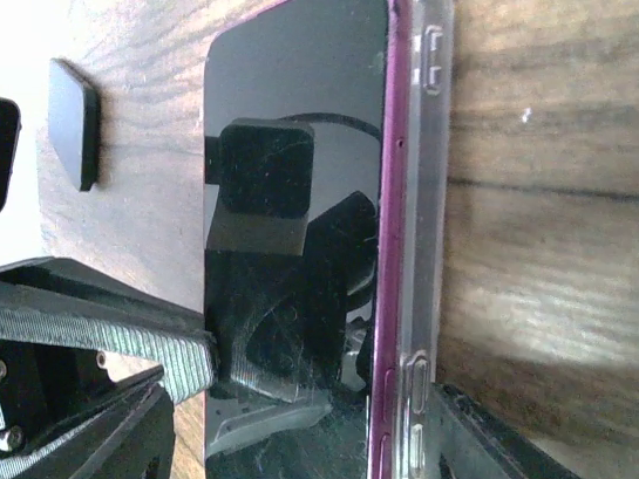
**Is the phone case seen at (433,159) on the gripper's right or left side? Answer in a sentence.**
For alignment with the phone case seen at (433,159), the direction of travel is right.

**If the hand keeps moving straight where it points, how far until the fingertips are level with the phone case seen at (433,159)? Answer in a sentence.**
Along the gripper's pointing direction, the phone case seen at (433,159) lies ahead of the fingertips by 0.015 metres.

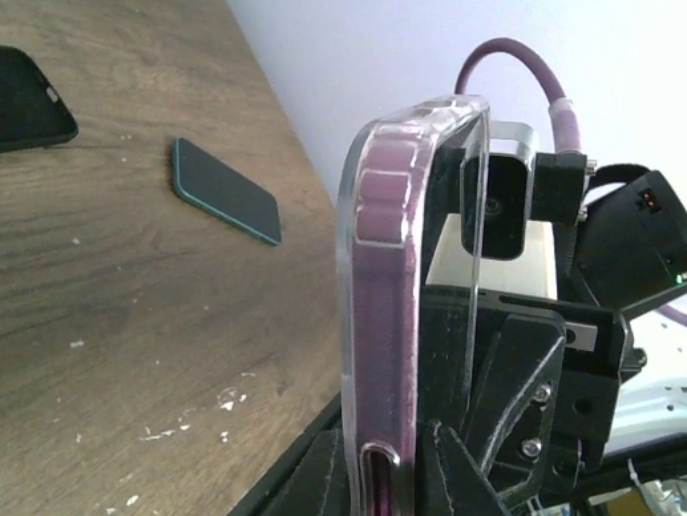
**Is the opaque black cover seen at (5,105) on the gripper's right or left side? Answer in a sentence.**
For alignment with the opaque black cover, the direction of travel is left.

**If the hand keeps moving straight where it points, how far until the fingertips are level with the opaque black cover? Answer in a sentence.**
Along the gripper's pointing direction, the opaque black cover lies ahead of the fingertips by 0.303 metres.

